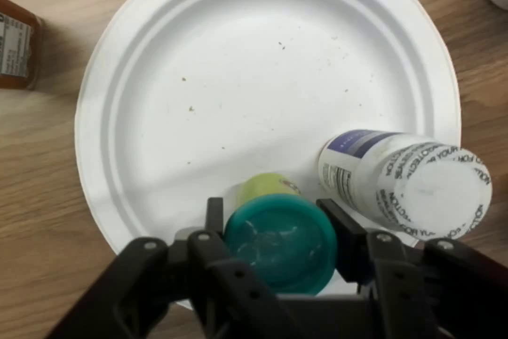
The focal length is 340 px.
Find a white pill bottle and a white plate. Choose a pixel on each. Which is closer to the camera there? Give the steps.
White pill bottle: pixel (369, 165), depth ~ 15.4 cm
White plate: pixel (211, 103), depth ~ 20.7 cm
Comparison: 15.4 < 20.7
Closer: white pill bottle
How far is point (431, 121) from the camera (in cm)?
19.9
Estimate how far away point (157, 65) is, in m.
0.20
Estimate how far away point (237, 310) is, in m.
0.08
